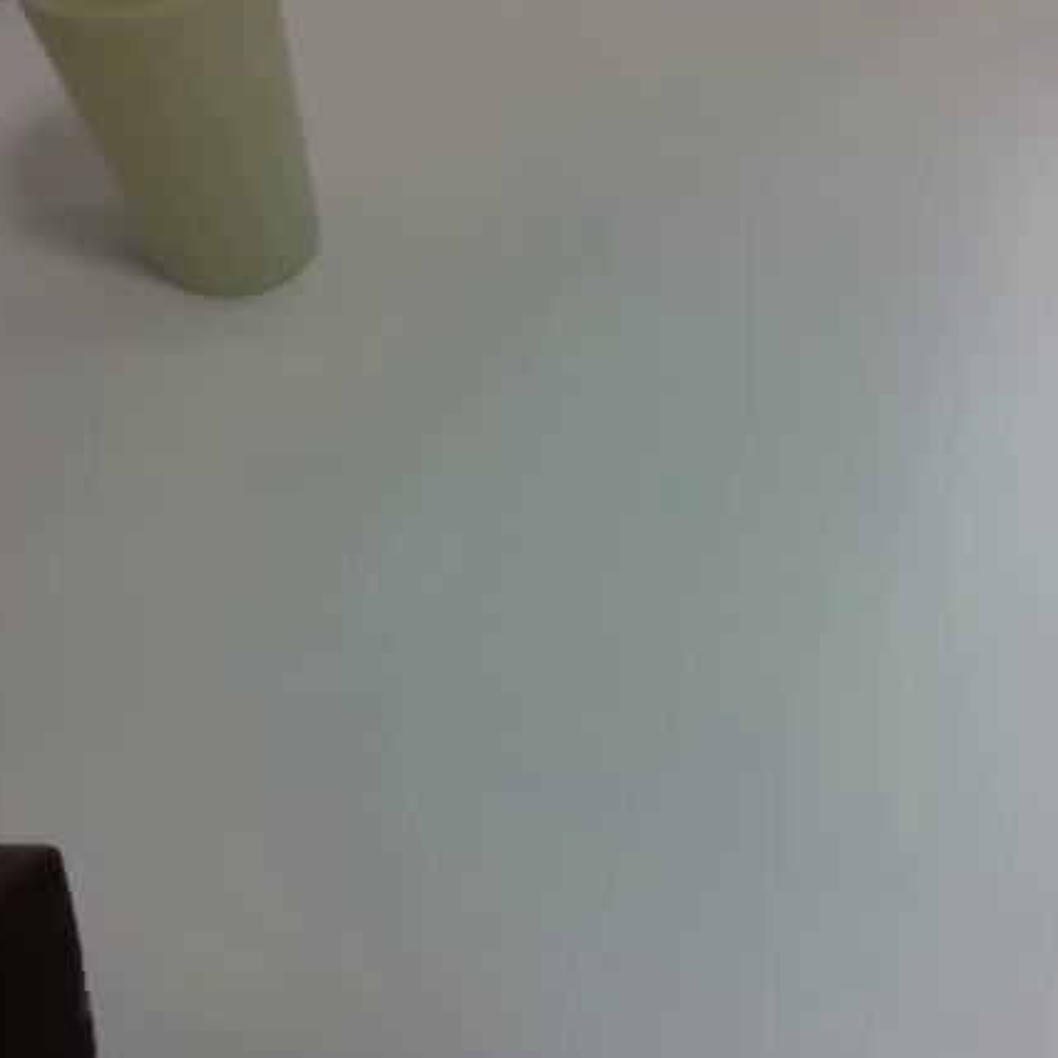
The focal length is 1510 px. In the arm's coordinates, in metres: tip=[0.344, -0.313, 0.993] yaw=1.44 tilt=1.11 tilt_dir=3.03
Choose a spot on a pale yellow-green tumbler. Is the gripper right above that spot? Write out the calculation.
Pale yellow-green tumbler: pixel (177, 135)
Going straight down, the gripper lands: below the picture
Offset right in the picture ≈ -0.136 m
Offset up in the picture ≈ 0.332 m
Picture right, in the arm's axes = (cos(yaw), sin(yaw)) = (cos(1.44), sin(1.44)) = (0.130, 0.991)
Picture up, in the arm's axes = (-sin(yaw), cos(yaw)) = (-0.991, 0.130)
Move = offset right × picture right + offset up × picture up = -0.136 × (0.130, 0.991) + 0.332 × (-0.991, 0.130) = (-0.347, -0.092) m
Target = tip + move = (0.344, -0.313) + (-0.347, -0.092) = (-0.003, -0.405) m
Length of the move = √((-0.347)² + (-0.092)²) = 0.359 m
Lined up (within 0.02 m)? 0.359 ≥ 0.02, so no
